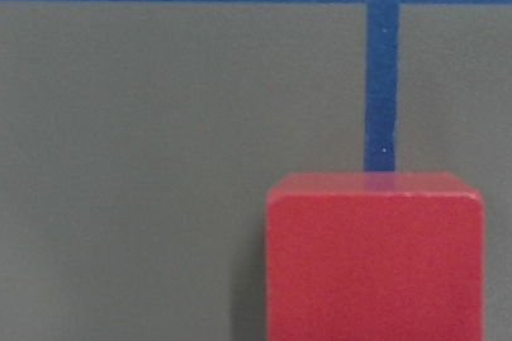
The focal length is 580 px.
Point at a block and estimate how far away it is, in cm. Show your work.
Location: (374, 254)
Opposite edges: (268, 285), (482, 285)
Span in pixels = 482 - 268 = 214 px
Actual span ≈ 4.9 cm
Distance = focal length * actual span / span in pixels = 580 * 4.9 / 214 = 13.3 cm
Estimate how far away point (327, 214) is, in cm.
13.2
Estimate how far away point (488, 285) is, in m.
0.19
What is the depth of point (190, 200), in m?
0.19
